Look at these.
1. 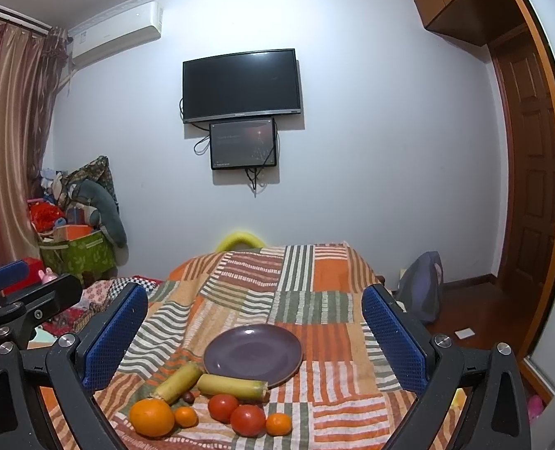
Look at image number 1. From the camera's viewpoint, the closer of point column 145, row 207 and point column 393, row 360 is point column 393, row 360.
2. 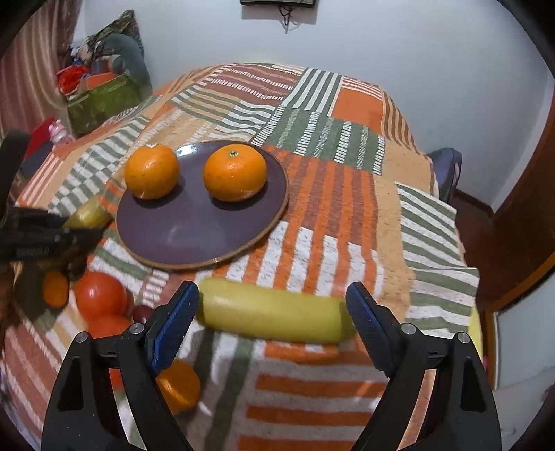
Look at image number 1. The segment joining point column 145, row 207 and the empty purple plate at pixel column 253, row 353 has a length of 1434 millimetres.
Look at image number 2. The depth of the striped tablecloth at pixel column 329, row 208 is 210 millimetres.
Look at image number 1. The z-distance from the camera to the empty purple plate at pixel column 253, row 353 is 461 millimetres.
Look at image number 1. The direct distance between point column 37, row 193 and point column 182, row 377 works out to 2036 millimetres.
